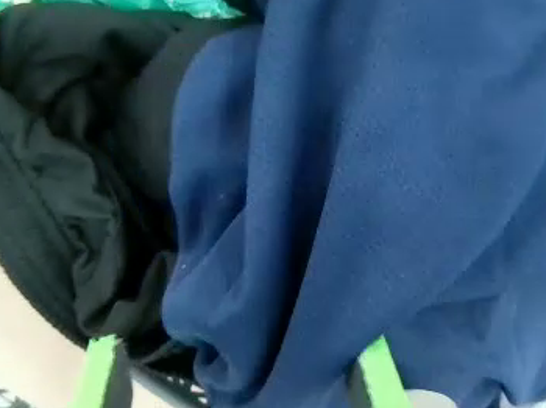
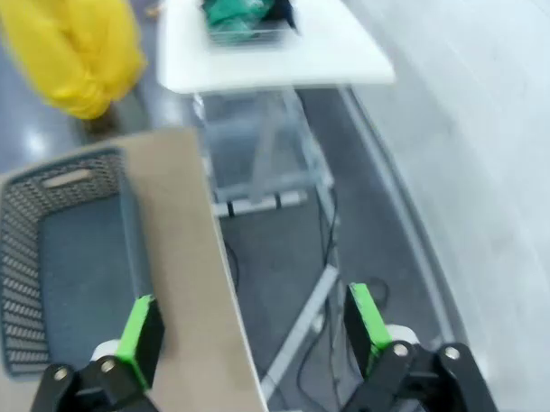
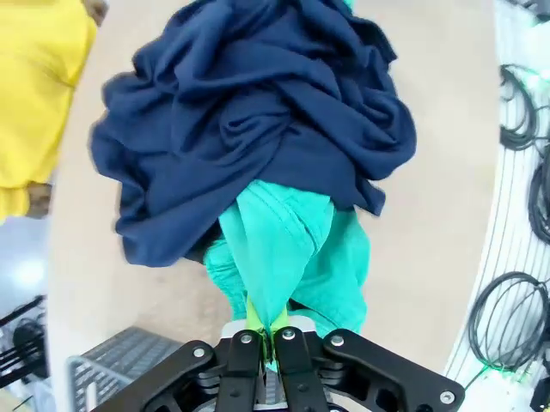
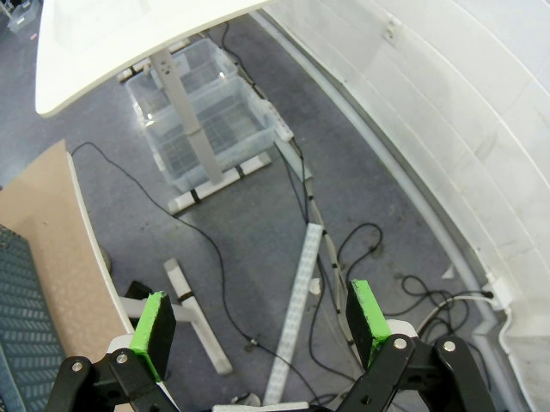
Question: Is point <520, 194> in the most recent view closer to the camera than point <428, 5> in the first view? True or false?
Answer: False.

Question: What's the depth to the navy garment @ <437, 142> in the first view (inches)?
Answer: 4.9

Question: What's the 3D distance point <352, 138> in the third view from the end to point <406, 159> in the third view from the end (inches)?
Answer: 14.1

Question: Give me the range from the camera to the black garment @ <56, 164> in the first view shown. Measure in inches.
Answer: 8.5

